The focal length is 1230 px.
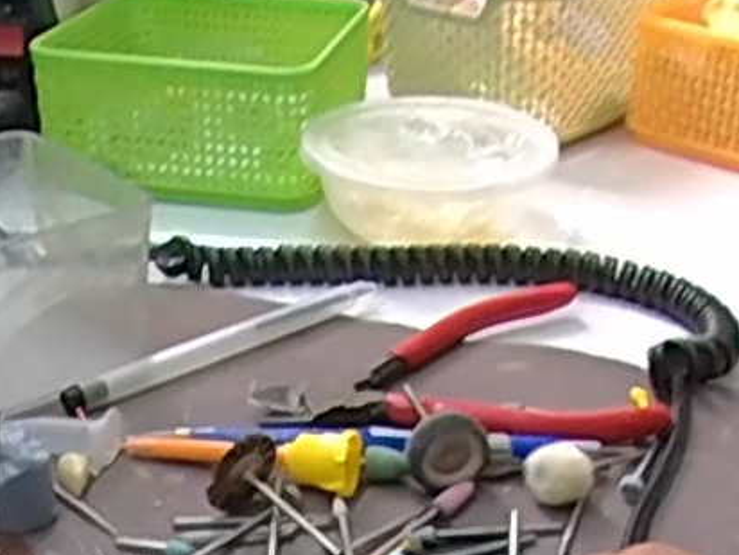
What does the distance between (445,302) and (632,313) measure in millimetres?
70

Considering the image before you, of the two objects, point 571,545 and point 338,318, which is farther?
point 338,318

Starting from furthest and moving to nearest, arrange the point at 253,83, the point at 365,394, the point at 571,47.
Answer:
the point at 571,47, the point at 253,83, the point at 365,394

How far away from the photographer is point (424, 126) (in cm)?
52.4

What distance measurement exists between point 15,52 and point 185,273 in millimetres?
157

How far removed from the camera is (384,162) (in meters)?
0.50

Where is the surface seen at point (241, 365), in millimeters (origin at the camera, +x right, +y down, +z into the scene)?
(-44, 30, 422)

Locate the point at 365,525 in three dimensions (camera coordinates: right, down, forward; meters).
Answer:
(-0.001, 0.070, 0.348)

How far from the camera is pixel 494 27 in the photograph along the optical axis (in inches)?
22.24

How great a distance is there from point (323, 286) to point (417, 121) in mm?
97

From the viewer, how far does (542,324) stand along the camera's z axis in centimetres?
44.9

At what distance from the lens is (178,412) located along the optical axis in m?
0.39

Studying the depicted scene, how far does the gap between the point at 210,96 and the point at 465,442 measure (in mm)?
231

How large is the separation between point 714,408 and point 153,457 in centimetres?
18.0

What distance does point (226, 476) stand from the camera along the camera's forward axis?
0.34 m

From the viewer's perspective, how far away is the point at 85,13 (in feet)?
1.93

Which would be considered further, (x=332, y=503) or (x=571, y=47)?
(x=571, y=47)

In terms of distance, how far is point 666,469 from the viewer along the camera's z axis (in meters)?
0.36

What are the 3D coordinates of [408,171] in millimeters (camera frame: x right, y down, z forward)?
(15, -42, 492)

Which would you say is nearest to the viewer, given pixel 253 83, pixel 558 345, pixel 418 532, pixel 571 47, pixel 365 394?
pixel 418 532

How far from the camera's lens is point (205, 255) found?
46.8 cm

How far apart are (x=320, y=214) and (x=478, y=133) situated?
76 millimetres

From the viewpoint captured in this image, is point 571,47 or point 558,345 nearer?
point 558,345
